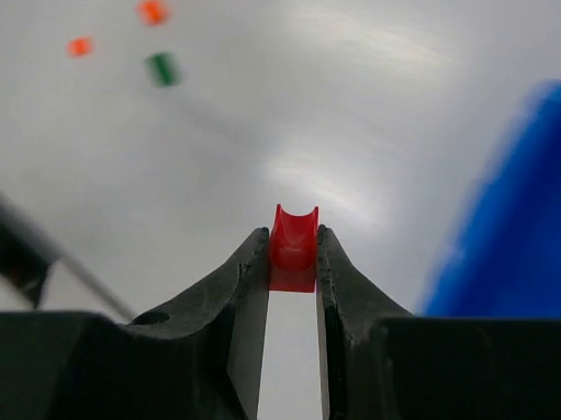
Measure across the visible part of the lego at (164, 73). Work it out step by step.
Physical size: about 4.0 cm
Edge pixels: (156, 53), (170, 86)
Size in pixels = sqrt((170 - 156)^2 + (86 - 53)^2) = 36 px
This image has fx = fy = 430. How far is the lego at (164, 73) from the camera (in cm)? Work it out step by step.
Depth = focal length * physical size / size in pixels = 430 * 4.0 / 36 = 47.8 cm
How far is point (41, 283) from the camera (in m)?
0.598
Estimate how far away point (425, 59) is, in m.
0.322
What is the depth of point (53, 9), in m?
0.557
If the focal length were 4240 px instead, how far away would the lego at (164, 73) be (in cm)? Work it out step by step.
Depth = focal length * physical size / size in pixels = 4240 * 4.0 / 36 = 471.1 cm
